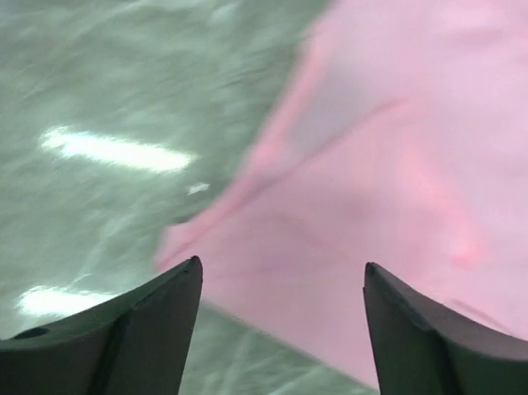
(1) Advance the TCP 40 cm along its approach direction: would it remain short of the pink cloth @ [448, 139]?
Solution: no
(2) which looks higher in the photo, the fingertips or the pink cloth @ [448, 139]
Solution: In the photo, the pink cloth @ [448, 139] appears higher than the fingertips.
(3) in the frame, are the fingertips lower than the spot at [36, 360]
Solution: No.
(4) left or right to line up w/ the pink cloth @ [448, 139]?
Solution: The pink cloth @ [448, 139] is positioned to the gripper's right.
